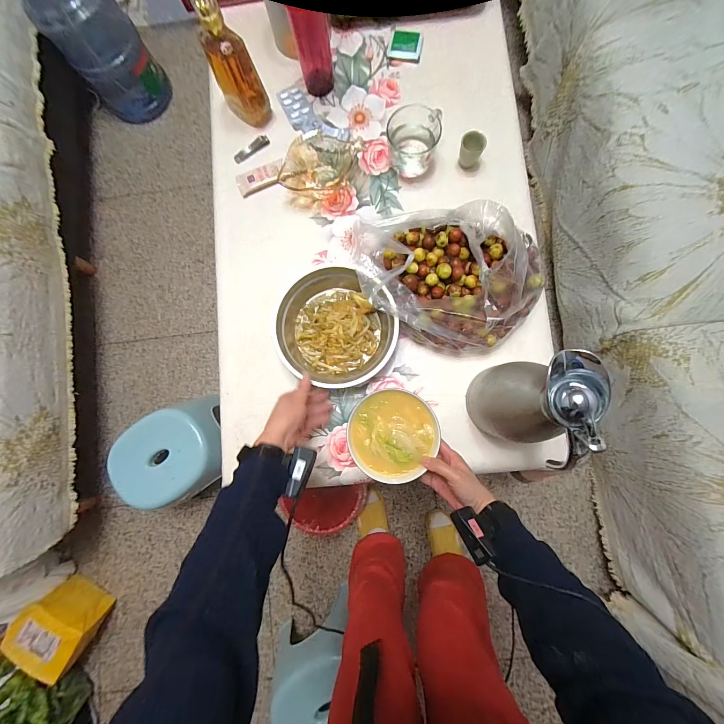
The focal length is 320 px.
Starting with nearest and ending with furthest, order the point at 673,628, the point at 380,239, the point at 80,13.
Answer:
the point at 380,239, the point at 673,628, the point at 80,13

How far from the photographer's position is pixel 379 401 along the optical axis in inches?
21.68

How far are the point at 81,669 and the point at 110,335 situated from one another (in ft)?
3.451

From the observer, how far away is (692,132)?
2.208ft

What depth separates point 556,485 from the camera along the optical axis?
1.037 m

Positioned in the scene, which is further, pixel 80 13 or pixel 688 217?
pixel 80 13

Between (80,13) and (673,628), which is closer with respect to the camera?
(673,628)

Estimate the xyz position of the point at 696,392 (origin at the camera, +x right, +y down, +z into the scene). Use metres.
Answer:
(0.706, 0.064, 0.683)

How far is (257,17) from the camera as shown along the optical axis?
61.8 cm

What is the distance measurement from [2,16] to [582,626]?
5.469 feet

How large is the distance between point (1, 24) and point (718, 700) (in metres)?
2.213

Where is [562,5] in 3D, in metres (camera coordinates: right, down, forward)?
(0.496, -0.881, 0.800)

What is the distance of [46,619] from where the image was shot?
93.2cm

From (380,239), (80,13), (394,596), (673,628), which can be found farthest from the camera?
(80,13)

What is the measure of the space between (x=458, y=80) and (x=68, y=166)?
1172 millimetres

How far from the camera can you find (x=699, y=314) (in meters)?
0.695

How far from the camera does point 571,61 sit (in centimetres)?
81.4

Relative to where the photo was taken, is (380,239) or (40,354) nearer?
(380,239)

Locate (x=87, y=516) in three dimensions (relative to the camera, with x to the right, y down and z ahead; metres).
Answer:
(-0.946, 0.533, 1.115)

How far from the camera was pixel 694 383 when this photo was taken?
0.685 meters

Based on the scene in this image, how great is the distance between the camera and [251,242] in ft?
2.086

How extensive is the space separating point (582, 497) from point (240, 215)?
4.068 ft

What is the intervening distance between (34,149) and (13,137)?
0.044 meters
